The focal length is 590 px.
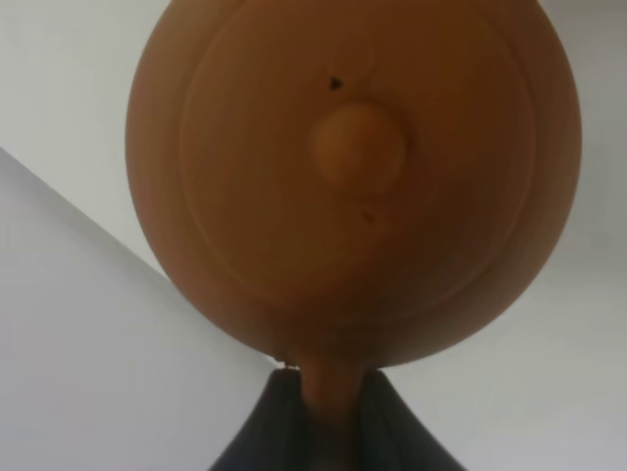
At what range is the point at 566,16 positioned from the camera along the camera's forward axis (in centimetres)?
16.2

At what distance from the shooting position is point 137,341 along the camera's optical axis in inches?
13.30

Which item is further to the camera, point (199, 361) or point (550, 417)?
point (199, 361)

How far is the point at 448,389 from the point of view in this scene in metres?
0.26

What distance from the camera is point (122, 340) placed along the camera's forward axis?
337 mm

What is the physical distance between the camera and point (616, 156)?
0.18 metres

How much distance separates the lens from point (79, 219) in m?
0.32

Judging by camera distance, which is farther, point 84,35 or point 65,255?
point 65,255

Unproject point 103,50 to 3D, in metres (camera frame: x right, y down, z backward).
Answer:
(-0.083, -0.073, -0.240)

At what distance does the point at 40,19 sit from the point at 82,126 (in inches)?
1.91

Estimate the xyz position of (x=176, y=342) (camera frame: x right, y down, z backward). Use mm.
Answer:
(-77, 62, -341)

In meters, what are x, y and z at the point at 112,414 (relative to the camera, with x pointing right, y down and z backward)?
(-0.113, 0.102, -0.338)

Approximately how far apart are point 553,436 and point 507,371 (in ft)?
0.12

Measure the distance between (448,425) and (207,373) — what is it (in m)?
0.14

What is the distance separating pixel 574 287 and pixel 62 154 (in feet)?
0.78

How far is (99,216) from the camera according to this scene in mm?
315

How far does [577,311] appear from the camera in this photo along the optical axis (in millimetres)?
221

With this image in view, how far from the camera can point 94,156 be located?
0.28 metres

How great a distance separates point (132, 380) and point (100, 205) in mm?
102

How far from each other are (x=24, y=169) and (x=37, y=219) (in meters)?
0.03
